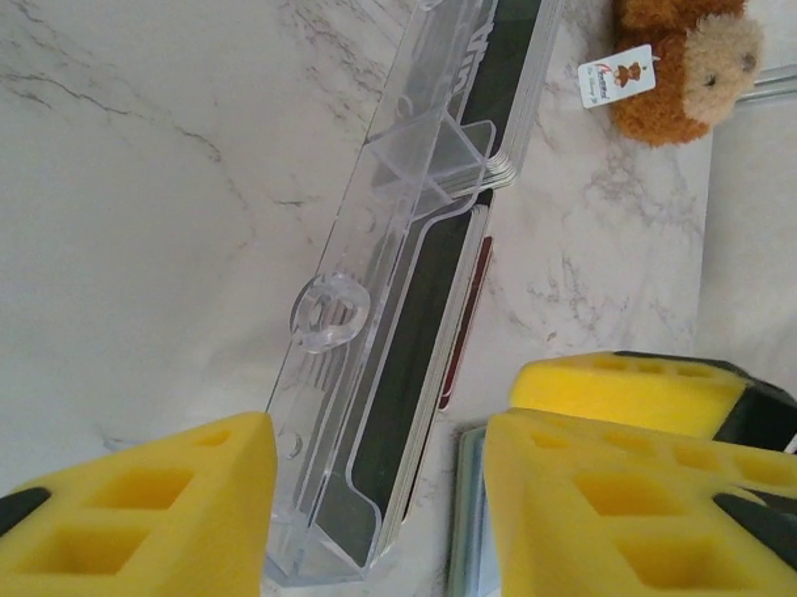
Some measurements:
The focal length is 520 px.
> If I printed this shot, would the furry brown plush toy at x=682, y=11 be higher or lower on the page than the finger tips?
higher
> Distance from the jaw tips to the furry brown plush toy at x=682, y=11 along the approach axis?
36.2 centimeters
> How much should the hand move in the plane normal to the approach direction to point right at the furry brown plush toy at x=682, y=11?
right by 22.0 centimeters, up by 6.1 centimeters
